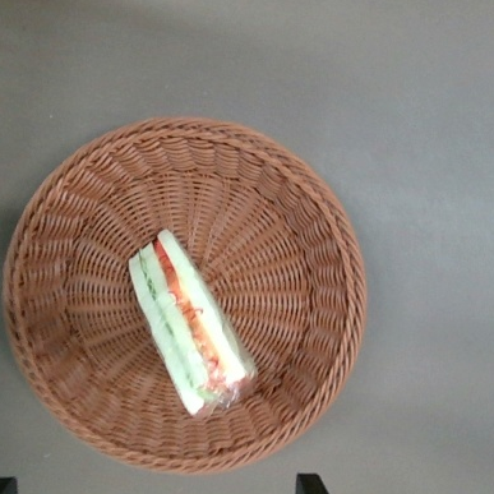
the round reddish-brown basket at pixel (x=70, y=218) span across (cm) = 29.0
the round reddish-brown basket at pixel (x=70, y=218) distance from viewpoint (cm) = 41.4
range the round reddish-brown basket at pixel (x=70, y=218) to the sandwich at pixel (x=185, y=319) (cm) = 13.9
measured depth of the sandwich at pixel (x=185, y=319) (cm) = 36.3
